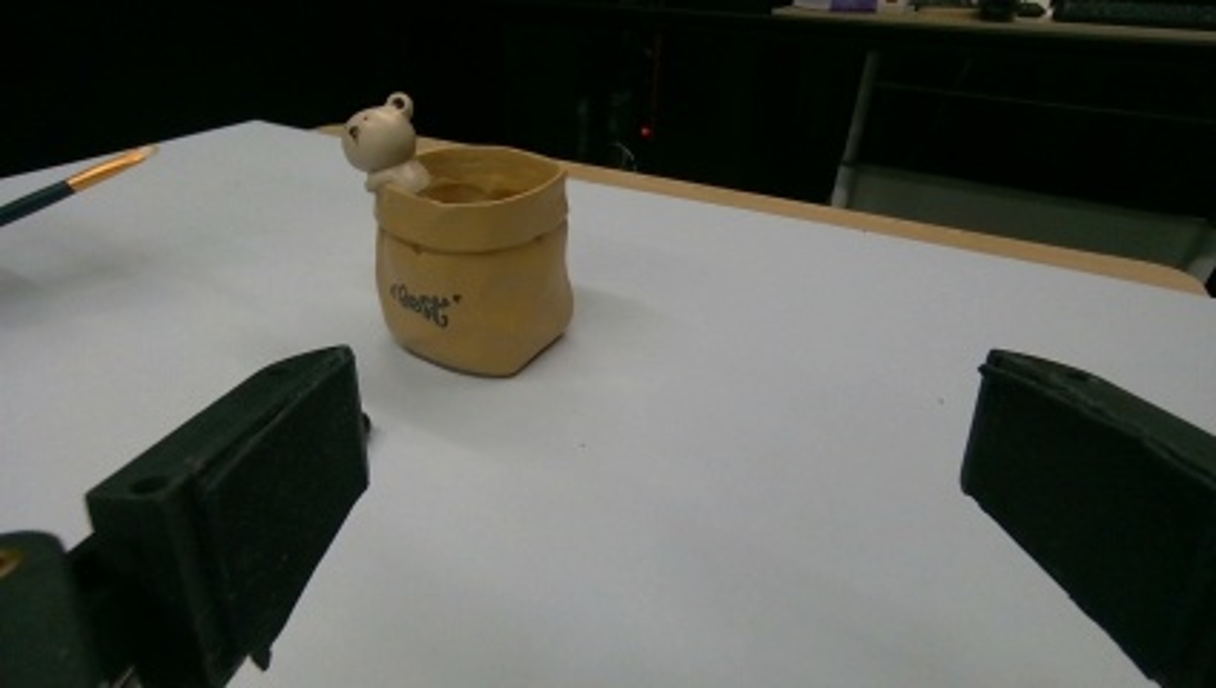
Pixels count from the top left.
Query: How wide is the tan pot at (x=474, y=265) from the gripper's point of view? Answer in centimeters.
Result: 7.8
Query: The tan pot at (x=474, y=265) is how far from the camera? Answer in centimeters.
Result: 23.2
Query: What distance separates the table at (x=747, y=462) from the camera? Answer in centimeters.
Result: 21.9
